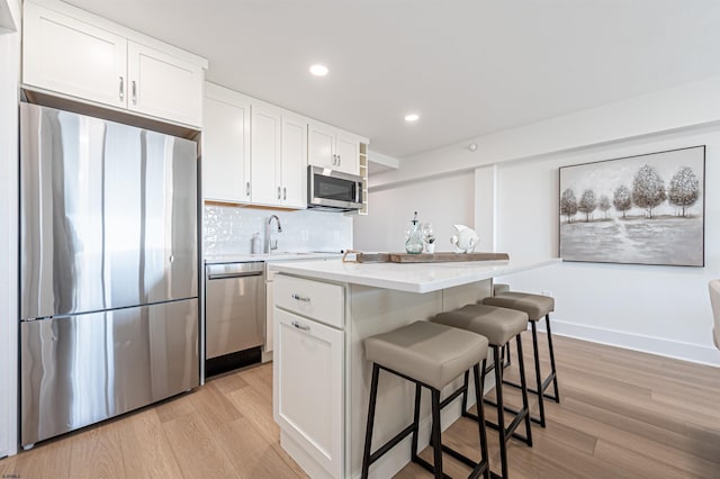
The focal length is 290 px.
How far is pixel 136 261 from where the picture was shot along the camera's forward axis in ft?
5.81

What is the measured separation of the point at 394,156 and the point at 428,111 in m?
1.68

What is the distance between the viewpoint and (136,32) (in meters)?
1.89

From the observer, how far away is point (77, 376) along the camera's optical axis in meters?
1.58

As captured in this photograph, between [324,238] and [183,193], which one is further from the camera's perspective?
[324,238]

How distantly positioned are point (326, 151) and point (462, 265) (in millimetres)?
2412

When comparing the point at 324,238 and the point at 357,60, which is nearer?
the point at 357,60

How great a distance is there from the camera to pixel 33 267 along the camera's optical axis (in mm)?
1480

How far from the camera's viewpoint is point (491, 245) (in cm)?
381

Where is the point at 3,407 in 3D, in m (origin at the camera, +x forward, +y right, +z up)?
(1.40, -1.72, -0.81)

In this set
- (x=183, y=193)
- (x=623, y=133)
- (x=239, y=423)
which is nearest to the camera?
(x=239, y=423)

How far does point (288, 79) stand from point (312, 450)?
8.56 ft

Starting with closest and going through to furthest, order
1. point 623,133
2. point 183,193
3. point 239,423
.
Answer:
1. point 239,423
2. point 183,193
3. point 623,133

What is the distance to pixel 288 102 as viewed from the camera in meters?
2.89

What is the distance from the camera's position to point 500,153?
3.62m

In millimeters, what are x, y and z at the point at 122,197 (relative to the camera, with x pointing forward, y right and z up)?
(1726, -1415, 251)

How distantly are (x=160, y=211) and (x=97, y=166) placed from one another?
0.38m

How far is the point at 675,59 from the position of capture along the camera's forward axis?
217 centimetres

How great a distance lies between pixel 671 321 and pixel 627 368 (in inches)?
30.7

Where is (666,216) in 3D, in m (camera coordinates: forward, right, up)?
(2.66, 2.81, 0.21)

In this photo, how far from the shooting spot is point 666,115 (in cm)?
258

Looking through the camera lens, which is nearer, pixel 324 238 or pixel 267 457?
pixel 267 457

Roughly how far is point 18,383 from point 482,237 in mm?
4224
